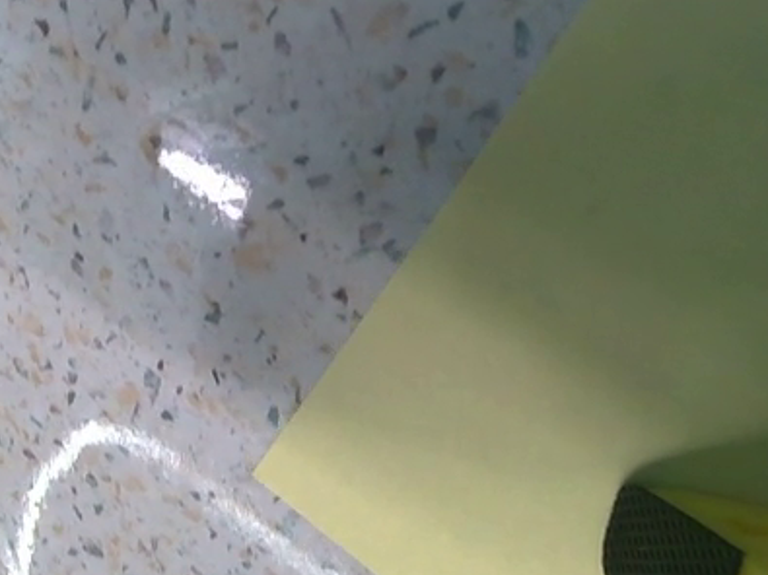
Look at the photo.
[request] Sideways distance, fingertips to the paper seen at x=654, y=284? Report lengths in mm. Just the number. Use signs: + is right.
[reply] +39
